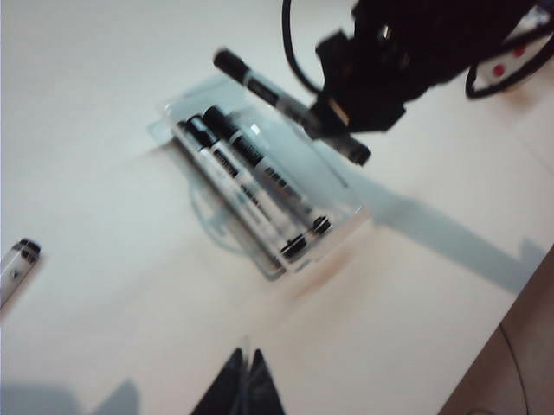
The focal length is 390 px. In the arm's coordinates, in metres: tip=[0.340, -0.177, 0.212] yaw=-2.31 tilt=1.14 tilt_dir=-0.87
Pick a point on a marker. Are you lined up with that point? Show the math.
Marker: pixel (220, 124)
Going straight down, the gripper lands: below the picture
Offset right in the picture ≈ -0.009 m
Offset up in the picture ≈ 0.228 m
Picture right, in the arm's axes = (cos(yaw), sin(yaw)) = (cos(-2.31), sin(-2.31)) = (-0.674, -0.739)
Picture up, in the arm's axes = (-sin(yaw), cos(yaw)) = (0.739, -0.674)
Move = offset right × picture right + offset up × picture up = -0.009 × (-0.674, -0.739) + 0.228 × (0.739, -0.674) = (0.175, -0.147) m
New position = tip + move = (0.340, -0.177) + (0.175, -0.147) = (0.515, -0.324) m
Length of the move = √(0.175² + (-0.147)²) = 0.229 m
Lined up (within 0.02 m)? 0.229 ≥ 0.02, so no
